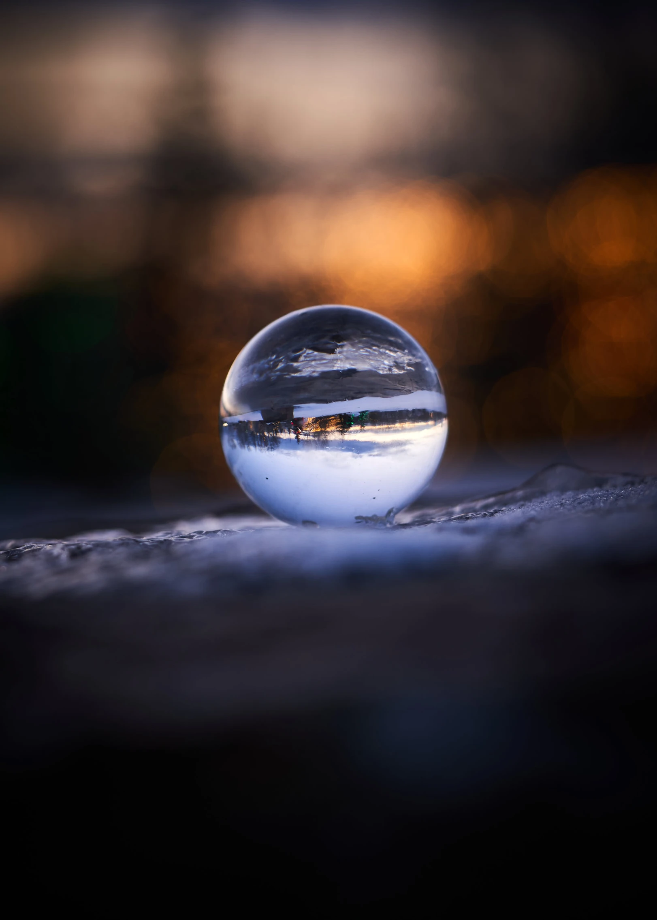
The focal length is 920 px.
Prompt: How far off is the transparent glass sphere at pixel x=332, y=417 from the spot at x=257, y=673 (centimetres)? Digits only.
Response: 9

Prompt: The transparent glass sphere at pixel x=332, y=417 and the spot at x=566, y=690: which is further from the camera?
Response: transparent glass sphere at pixel x=332, y=417

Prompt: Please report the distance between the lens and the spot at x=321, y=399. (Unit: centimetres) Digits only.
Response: 26

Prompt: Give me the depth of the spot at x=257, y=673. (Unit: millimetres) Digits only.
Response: 193

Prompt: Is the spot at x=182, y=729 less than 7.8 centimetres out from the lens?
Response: no

